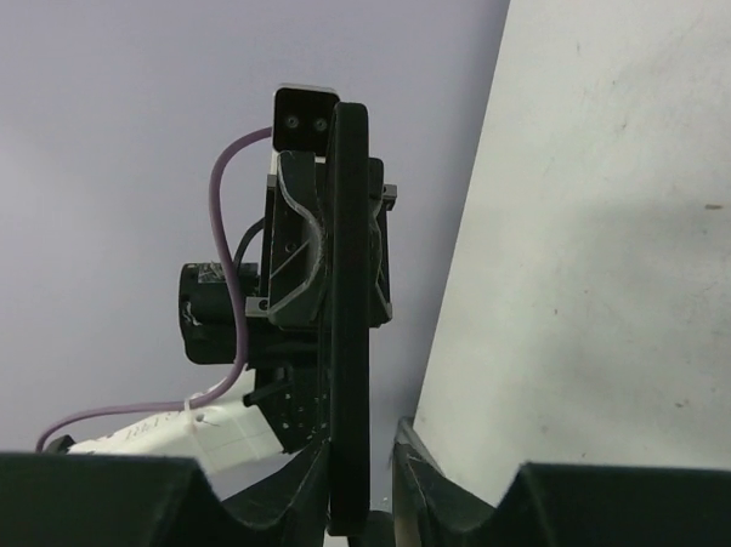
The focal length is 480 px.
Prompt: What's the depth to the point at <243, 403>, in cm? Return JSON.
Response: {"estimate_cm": 35.0}

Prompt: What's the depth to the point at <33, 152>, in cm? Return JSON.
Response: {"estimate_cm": 59.7}

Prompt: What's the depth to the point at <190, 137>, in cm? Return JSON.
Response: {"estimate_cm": 64.1}

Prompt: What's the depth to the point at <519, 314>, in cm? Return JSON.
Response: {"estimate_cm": 48.2}

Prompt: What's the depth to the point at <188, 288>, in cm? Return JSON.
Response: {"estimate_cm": 32.3}

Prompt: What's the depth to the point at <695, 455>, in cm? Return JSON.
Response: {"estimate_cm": 28.6}

